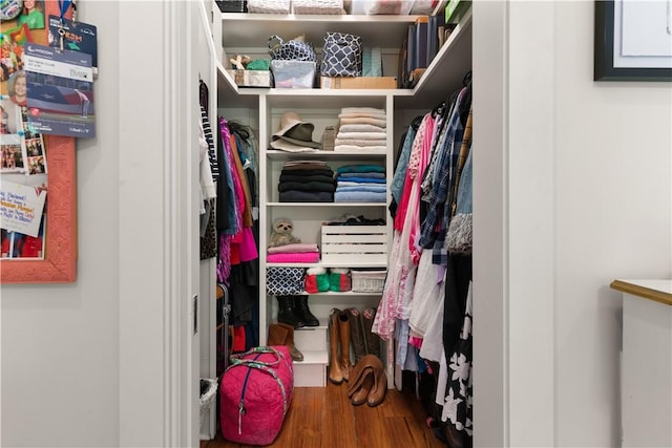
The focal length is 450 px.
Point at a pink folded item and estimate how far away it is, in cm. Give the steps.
Location: (293, 257)
Endpoints: (266, 258), (318, 257)
Size in pixels = √((318 - 266)² + (258 - 257)²) = 52 px
Physical size ≈ 27.9 cm
Distance from the camera = focal length × physical size / size in pixels = 450 × 27.9 / 52 = 241.4 cm
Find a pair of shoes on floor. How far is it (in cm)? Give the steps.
Location: (368, 382)
Endpoints: (363, 403), (372, 355)
Size in pixels = √((372 - 363)² + (403 - 355)²) = 49 px
Physical size ≈ 24.8 cm
Distance from the camera = focal length × physical size / size in pixels = 450 × 24.8 / 49 = 227.8 cm
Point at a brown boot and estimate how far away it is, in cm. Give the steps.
Location: (334, 348)
Endpoints: (334, 308), (335, 383)
Size in pixels = √((335 - 334)² + (383 - 308)²) = 75 px
Physical size ≈ 40.6 cm
Distance from the camera = focal length × physical size / size in pixels = 450 × 40.6 / 75 = 243.6 cm
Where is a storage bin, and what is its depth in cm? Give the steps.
Location: (354, 243)
Endpoints: (321, 243), (386, 244)
Size in pixels = √((386 - 321)² + (244 - 243)²) = 65 px
Physical size ≈ 35.4 cm
Distance from the camera = focal length × physical size / size in pixels = 450 × 35.4 / 65 = 245.1 cm
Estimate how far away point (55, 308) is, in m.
1.010
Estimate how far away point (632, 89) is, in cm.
100.0
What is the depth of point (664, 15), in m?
0.988
